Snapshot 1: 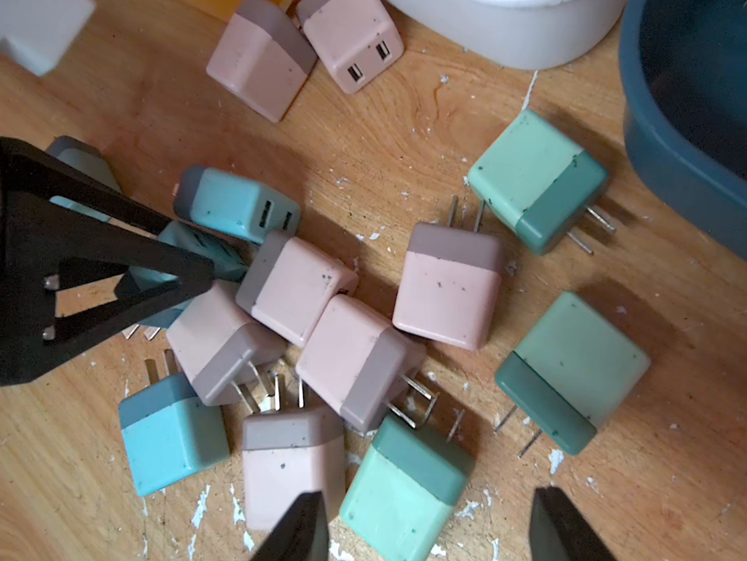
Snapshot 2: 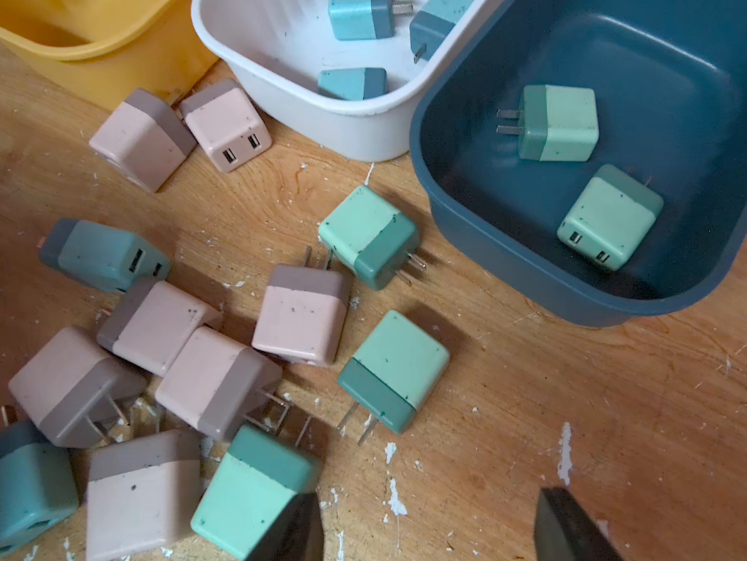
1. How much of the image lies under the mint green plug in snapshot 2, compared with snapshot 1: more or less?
More
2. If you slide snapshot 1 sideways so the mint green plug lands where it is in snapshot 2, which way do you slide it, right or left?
Right
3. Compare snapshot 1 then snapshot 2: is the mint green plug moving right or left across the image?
Right
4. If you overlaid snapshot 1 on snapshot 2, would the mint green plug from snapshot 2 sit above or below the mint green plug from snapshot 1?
Above
